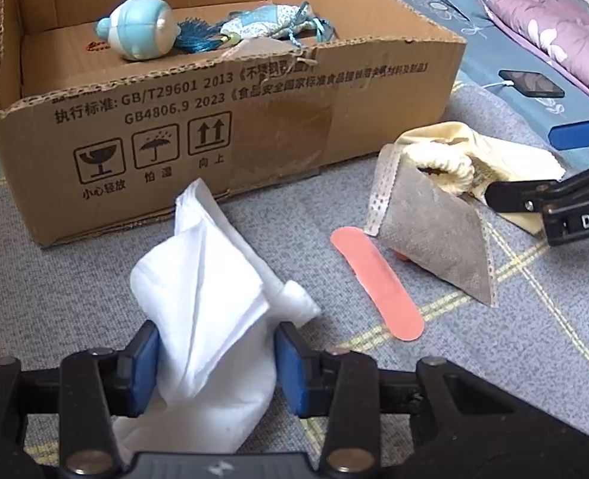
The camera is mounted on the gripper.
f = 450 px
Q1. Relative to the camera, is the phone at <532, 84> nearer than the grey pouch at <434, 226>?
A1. No

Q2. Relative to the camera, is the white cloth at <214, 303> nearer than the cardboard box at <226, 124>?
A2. Yes

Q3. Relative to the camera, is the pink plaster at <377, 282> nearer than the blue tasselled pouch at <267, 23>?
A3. Yes

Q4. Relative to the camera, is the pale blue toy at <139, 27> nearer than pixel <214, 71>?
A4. No

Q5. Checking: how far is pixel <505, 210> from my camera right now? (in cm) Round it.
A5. 25

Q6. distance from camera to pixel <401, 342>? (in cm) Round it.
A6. 19

